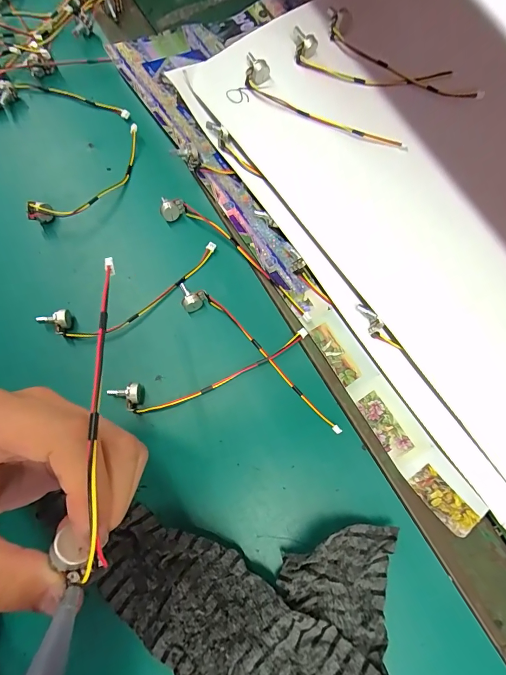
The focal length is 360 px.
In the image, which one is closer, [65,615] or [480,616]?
[65,615]

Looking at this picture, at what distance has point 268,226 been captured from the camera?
0.324m

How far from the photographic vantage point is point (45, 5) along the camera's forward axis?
1.359 ft

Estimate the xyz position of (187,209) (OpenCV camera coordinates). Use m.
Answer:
(-0.061, -0.118, 0.329)

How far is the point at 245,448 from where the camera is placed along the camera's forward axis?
292 mm

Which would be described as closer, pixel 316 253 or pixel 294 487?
pixel 294 487

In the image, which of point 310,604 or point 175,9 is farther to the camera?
point 175,9

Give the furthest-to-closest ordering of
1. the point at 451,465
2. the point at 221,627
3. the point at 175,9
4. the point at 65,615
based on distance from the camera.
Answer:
the point at 175,9 > the point at 451,465 > the point at 221,627 > the point at 65,615

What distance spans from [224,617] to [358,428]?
0.540 ft

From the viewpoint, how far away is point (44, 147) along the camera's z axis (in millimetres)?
359

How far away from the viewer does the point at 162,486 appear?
277 mm

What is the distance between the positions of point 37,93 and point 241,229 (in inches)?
10.63

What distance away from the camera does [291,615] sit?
240 mm

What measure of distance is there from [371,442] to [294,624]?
136mm

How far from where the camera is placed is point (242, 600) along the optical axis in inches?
9.96

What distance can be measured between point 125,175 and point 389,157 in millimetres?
246

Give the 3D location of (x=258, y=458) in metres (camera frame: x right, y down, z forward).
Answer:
(0.004, 0.098, 0.290)

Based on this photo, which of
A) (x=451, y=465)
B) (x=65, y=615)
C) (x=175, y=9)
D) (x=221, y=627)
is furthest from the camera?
(x=175, y=9)

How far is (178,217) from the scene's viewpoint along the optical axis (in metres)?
0.332

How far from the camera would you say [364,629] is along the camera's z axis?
0.245m

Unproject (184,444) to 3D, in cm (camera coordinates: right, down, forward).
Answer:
(-5.6, 8.7, 28.9)

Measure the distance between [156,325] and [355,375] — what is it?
0.571 ft

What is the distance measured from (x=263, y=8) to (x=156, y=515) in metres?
0.546
